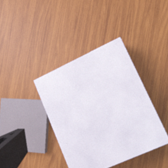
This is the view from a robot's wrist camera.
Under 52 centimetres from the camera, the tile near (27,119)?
yes

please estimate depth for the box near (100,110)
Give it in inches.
roughly 10.9 inches

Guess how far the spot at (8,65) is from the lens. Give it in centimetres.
roughly 38.7 centimetres

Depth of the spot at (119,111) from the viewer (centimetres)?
roughly 26.9 centimetres

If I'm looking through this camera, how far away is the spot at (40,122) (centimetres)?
roughly 34.2 centimetres

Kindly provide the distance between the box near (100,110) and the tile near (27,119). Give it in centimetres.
roughly 16.1 centimetres

